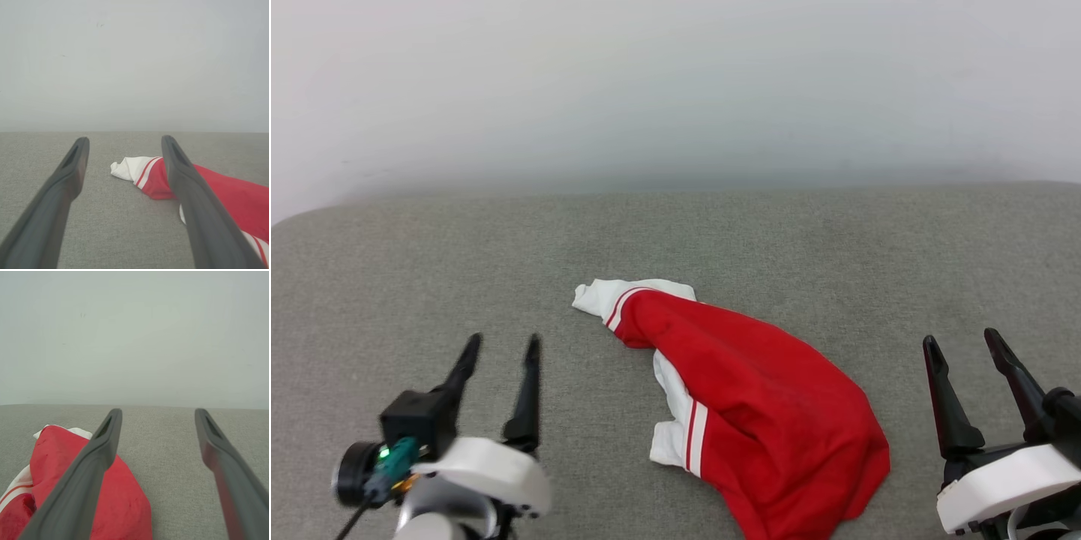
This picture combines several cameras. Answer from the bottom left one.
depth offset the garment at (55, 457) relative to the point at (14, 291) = -409 millimetres
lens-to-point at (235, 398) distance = 611 millimetres
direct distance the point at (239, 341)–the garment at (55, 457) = 573 millimetres
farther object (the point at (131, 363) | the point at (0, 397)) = the point at (0, 397)
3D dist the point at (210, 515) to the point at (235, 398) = 494 millimetres
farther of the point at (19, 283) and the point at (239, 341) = the point at (19, 283)
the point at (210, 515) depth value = 226 millimetres
